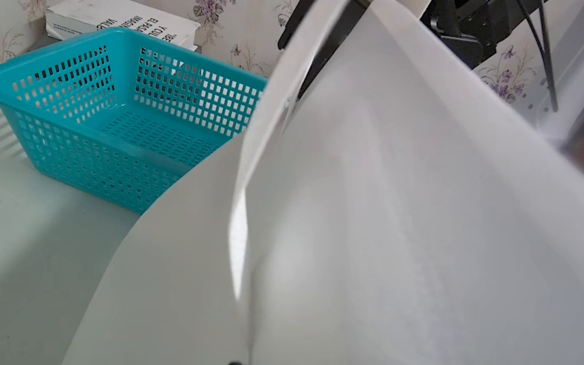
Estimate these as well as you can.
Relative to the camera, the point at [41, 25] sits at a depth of 0.59 metres.
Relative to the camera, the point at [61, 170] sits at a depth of 0.37 metres.
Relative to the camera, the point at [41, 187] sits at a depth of 0.37 metres.
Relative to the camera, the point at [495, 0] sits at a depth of 0.32 metres.
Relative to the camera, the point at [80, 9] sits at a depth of 0.57 metres.
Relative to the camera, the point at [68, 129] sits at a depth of 0.30 metres.
